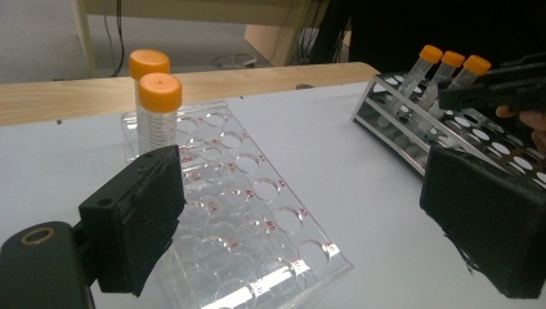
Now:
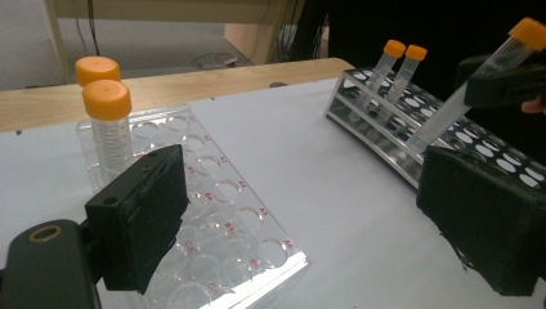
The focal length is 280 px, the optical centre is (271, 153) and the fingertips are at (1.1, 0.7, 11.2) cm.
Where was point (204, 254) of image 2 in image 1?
[245, 251]
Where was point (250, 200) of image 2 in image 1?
[289, 199]
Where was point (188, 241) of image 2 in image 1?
[232, 237]
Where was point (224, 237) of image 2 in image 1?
[266, 235]
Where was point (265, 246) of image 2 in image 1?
[307, 247]
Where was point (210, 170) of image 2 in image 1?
[249, 168]
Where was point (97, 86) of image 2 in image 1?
[151, 79]
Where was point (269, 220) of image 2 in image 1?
[309, 221]
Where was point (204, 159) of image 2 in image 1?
[242, 156]
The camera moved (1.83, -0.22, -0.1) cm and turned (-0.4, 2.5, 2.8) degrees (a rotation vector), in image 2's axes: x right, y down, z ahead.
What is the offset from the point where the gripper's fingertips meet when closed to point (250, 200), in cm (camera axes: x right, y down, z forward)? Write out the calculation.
Match in image 1: (289, 199)
Lens distortion: small
Without the rotation = (289, 199) rotated by (0.4, -2.5, -2.8) degrees = (279, 196)
Disparity in x = 279 − 250 = 29 px
Pixels from centre = 279 − 271 = 8 px
Depth = (focal length × move right − pixels from centre × move ahead) ÷ disparity = (280 × 1.83 − 8 × (-0.1)) ÷ 29 = (512.4 − (-0.8)) ÷ 29 = 513.2 ÷ 29 = 17.7 cm
Right of the camera = (x − centre x) × depth ÷ focal length = (250 − 271) × 17.7 ÷ 280 = -1.3 cm
Down from the camera = (y − centre y) × depth ÷ focal length = (200 − 153) × 17.7 ÷ 280 = 3.0 cm
From the fingertips = (right, down, depth) − fingertips = (-1.3, 3.0, 17.7) − (1.1, 0.7, 11.2) = (-2.4, 2.3, 6.5) cm
Is that point where the fingertips would close? no
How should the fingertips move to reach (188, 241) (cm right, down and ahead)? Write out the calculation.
Match in image 1: (232, 237)
Lens distortion: small
Without the rotation = (232, 237) rotated by (0.4, -2.5, -2.8) degrees = (224, 238)
Disparity in x = 224 − 188 = 36 px
Pixels from centre = 224 − 271 = -47 px
Depth = (focal length × move right − pixels from centre × move ahead) ÷ disparity = (280 × 1.83 − (-47) × (-0.1)) ÷ 36 = (512.4 − 4.7) ÷ 36 = 507.7 ÷ 36 = 14.1 cm
Right of the camera = (x − centre x) × depth ÷ focal length = (188 − 271) × 14.1 ÷ 280 = -4.2 cm
Down from the camera = (y − centre y) × depth ÷ focal length = (241 − 153) × 14.1 ÷ 280 = 4.4 cm
From the fingertips = (right, down, depth) − fingertips = (-4.2, 4.4, 14.1) − (1.1, 0.7, 11.2) = (-5.3, 3.7, 2.9) cm
Is that point where the fingertips would close? no
